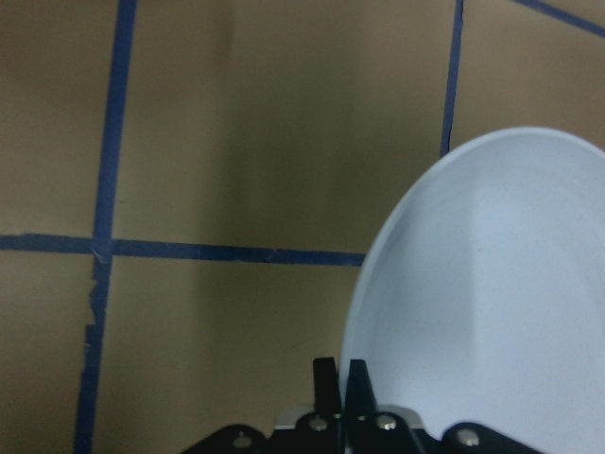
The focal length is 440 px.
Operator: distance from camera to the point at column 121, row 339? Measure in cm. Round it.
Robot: About 26 cm
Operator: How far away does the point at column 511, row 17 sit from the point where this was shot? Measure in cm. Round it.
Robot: About 38 cm
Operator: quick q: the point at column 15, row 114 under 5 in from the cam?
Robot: No
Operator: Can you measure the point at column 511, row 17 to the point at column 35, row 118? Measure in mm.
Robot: About 374 mm
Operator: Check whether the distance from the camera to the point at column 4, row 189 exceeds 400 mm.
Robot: No
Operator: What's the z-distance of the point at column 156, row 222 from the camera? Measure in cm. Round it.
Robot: About 27 cm
